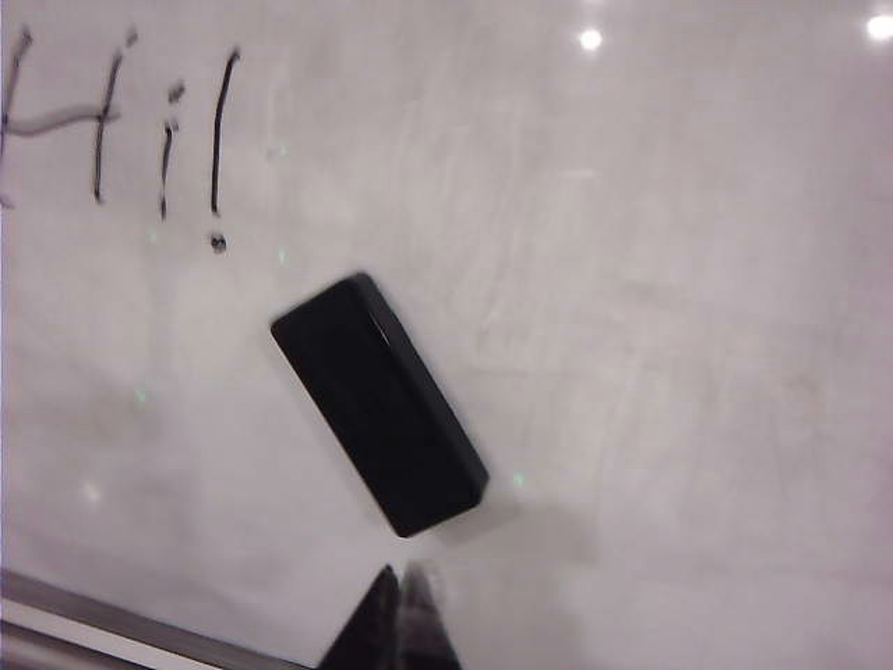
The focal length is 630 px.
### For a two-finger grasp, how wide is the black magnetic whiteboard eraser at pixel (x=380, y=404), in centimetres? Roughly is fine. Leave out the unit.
5

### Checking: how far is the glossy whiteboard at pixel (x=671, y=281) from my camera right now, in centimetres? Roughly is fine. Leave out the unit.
28

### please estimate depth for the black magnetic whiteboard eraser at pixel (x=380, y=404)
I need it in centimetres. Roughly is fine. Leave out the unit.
29

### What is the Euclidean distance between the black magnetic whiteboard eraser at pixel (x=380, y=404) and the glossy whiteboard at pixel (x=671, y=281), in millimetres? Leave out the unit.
142

